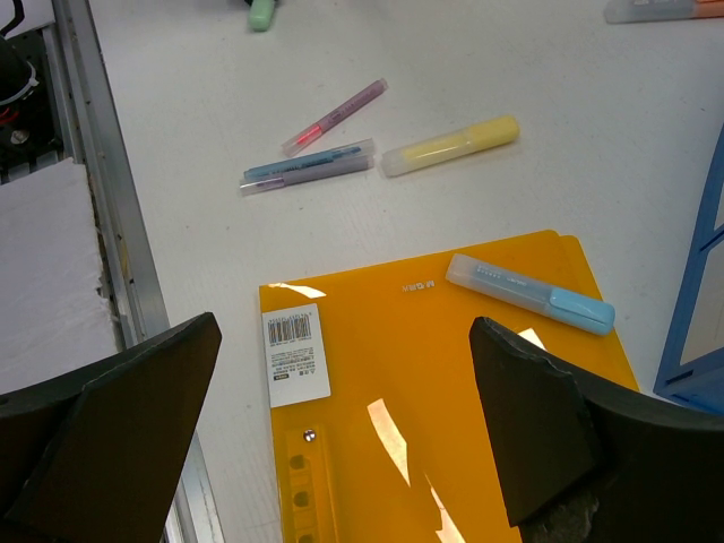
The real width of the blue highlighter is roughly 2.2 centimetres.
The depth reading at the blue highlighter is 30.9 centimetres.
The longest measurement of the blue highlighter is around 11.6 centimetres.
